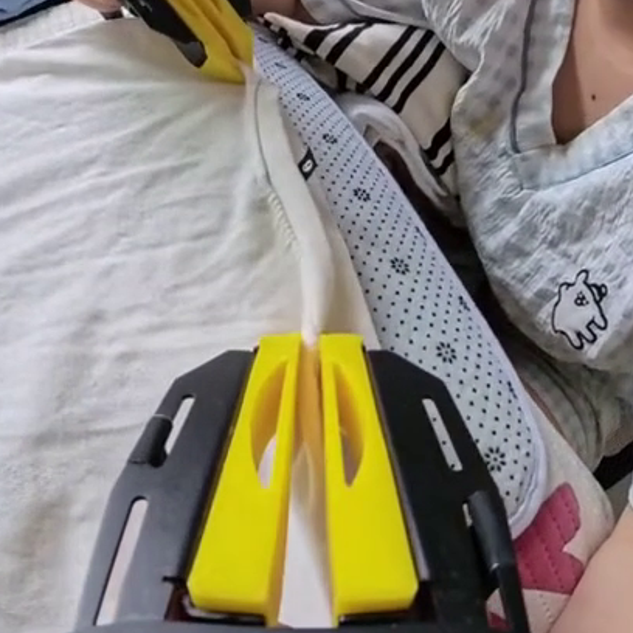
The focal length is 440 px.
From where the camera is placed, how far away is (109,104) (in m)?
0.41

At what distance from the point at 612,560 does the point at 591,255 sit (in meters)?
0.32

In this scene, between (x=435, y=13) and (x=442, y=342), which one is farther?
(x=435, y=13)

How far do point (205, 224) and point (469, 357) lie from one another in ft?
0.74

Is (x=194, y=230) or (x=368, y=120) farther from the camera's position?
(x=368, y=120)

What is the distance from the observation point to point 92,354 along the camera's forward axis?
267mm

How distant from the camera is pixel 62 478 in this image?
0.22 metres

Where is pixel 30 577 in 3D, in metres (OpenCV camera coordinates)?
(-0.165, 0.150, 0.190)

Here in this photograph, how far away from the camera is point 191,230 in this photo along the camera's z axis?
1.092ft

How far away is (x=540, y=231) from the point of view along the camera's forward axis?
0.50 meters

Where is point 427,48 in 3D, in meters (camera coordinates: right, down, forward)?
(0.155, -0.370, 0.528)

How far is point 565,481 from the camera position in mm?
290

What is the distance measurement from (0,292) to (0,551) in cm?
19.0

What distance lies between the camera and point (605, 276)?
0.41m

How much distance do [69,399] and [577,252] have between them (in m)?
0.53

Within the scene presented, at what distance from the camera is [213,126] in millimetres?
400

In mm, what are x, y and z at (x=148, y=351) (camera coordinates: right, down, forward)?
(-111, 23, 274)

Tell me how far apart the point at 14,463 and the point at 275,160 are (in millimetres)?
305

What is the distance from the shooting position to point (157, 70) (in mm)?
446

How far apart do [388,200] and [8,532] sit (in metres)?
0.38

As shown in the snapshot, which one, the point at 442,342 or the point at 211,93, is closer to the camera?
the point at 442,342
